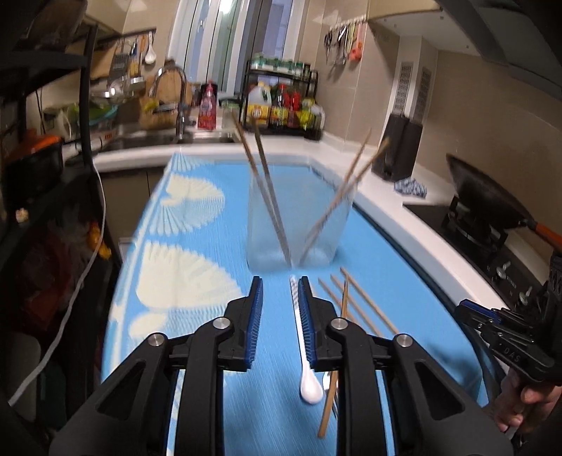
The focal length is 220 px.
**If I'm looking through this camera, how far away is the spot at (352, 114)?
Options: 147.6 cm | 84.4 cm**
84.4 cm

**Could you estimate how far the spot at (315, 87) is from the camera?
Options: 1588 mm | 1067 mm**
1067 mm

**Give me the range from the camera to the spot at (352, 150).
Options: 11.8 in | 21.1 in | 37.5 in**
37.5 in

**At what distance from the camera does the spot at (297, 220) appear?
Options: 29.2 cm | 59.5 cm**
29.2 cm

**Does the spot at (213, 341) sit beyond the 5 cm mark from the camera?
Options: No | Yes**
Yes

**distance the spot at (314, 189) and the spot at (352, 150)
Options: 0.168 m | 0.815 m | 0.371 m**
0.815 m

